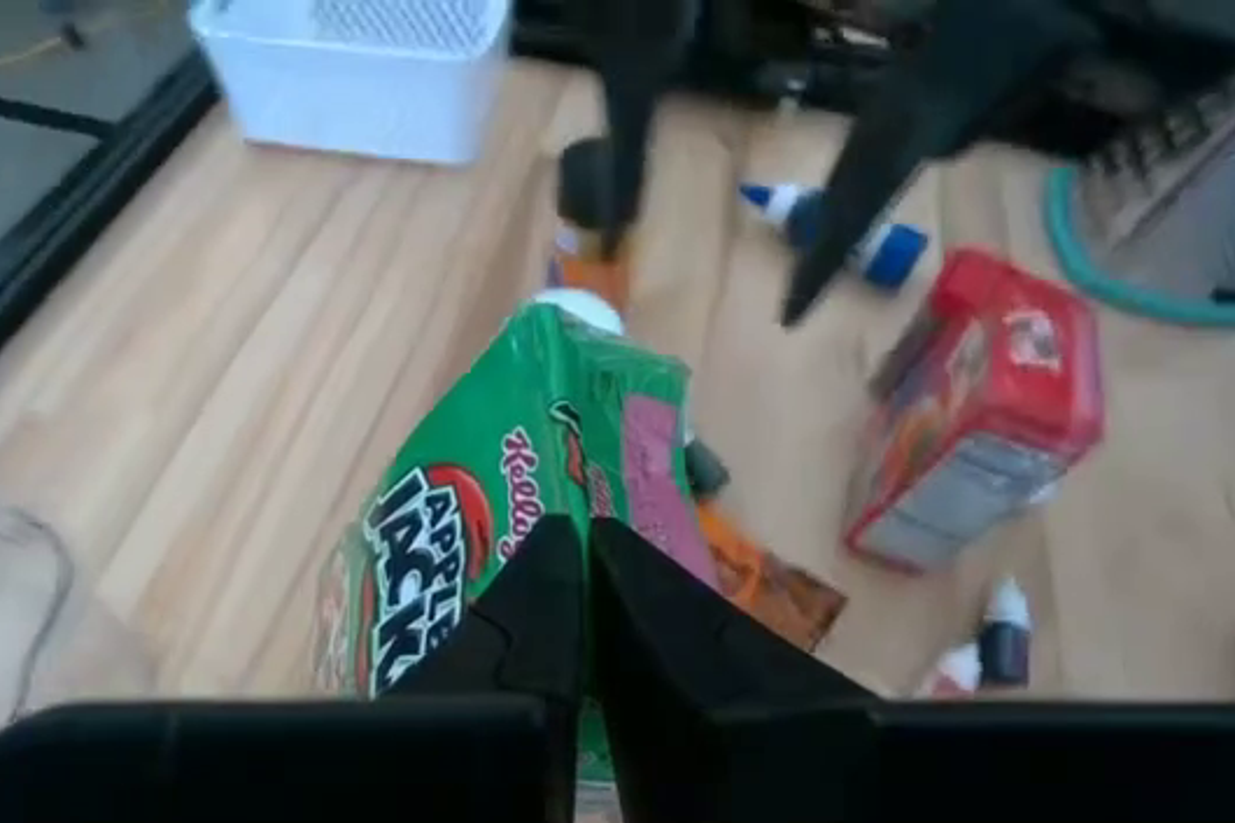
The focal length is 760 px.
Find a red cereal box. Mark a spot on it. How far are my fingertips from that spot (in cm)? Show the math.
Where the fingertips would meet: at (584, 558), depth ≈ 11.0 cm
Red cereal box: at (986, 388), depth ≈ 27.8 cm
Ahead = object depth − fingertip depth = 27.8 − 11.0 = 16.8 cm
Right of the fingertips ≈ 16.5 cm
Down from the fingertips ≈ -3.3 cm
Total distance = √(ahead² + right² + down²) = √(16.8² + 16.5² + (-3.3)²) = 23.8 cm
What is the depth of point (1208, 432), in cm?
41.1
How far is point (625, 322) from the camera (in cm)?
45.0
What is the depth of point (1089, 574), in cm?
36.3
